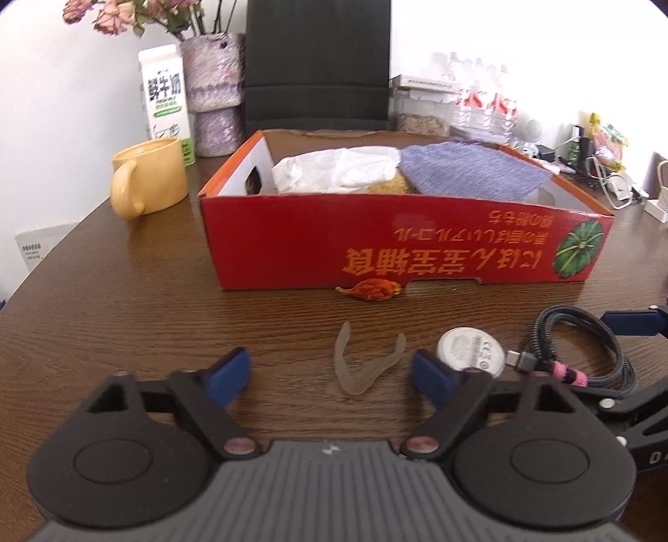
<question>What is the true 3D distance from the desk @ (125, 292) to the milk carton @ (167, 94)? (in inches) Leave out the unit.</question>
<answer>15.2</answer>
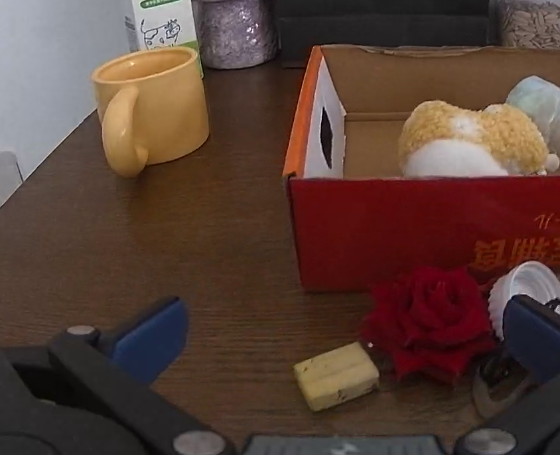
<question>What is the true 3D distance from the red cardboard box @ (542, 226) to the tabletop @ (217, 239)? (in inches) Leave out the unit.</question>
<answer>7.5</answer>
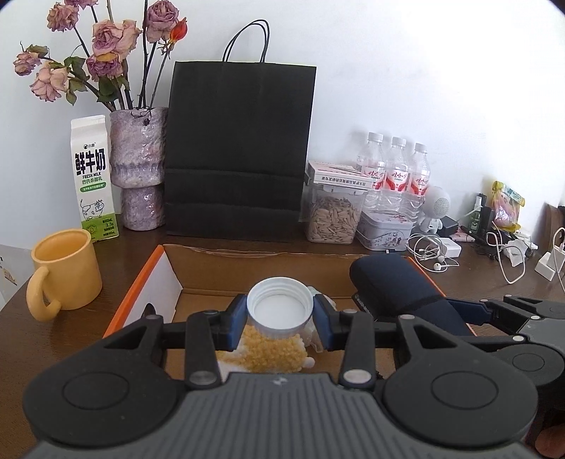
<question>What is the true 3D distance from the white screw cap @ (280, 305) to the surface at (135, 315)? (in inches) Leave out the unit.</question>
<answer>5.7</answer>
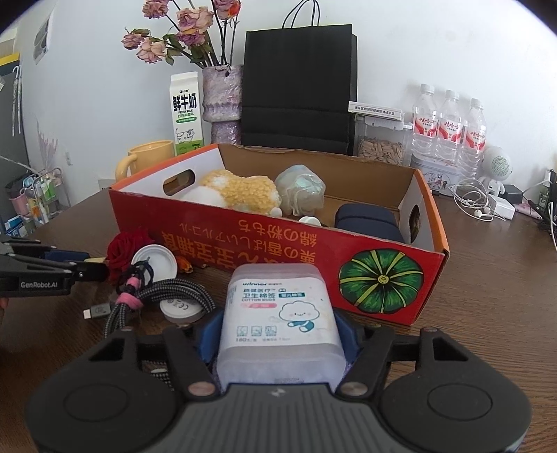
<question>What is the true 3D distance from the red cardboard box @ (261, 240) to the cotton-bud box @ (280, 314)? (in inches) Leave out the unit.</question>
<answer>3.1</answer>
